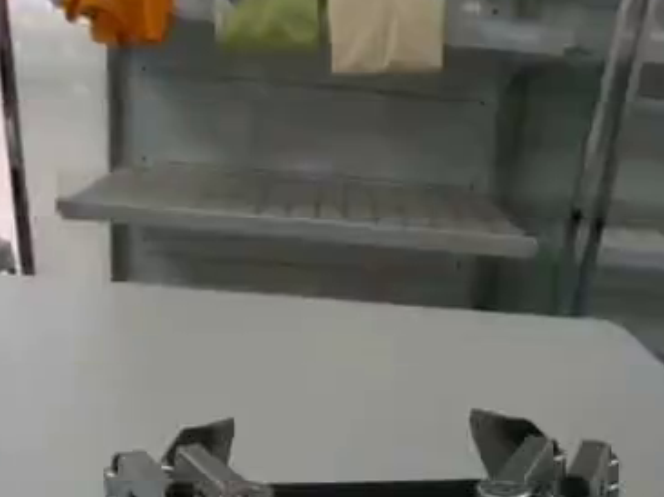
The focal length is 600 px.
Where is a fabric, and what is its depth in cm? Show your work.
Pixel: (385, 8)
Edges: (329, 23), (443, 23)
Apparent size = 443 - 329 = 114 px
Actual size ~ 19.0 cm
Depth = focal length * actual size / apparent size = 600 * 19.0 / 114 = 100.0 cm
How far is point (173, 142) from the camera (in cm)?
142.5
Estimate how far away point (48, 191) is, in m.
1.670
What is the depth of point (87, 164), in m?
1.641
